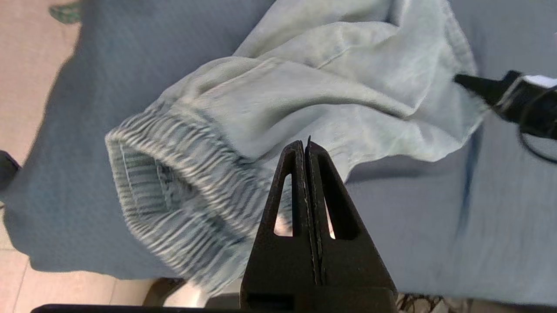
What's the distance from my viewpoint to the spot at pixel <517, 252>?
Approximately 21.5 inches.
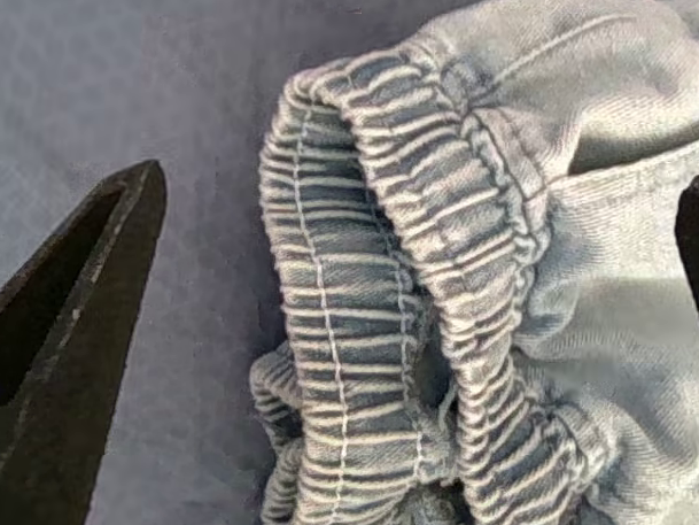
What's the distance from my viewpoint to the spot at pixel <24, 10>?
Approximately 8.7 inches.
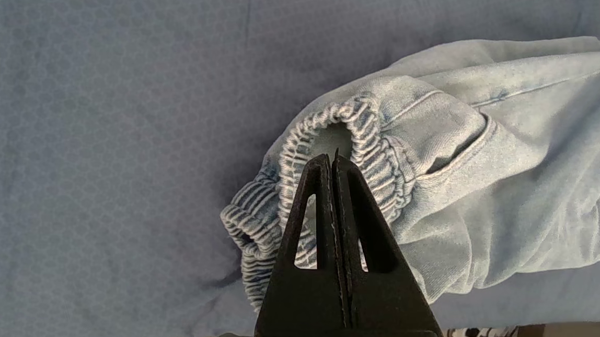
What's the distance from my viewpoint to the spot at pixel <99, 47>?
Approximately 8.5 inches.
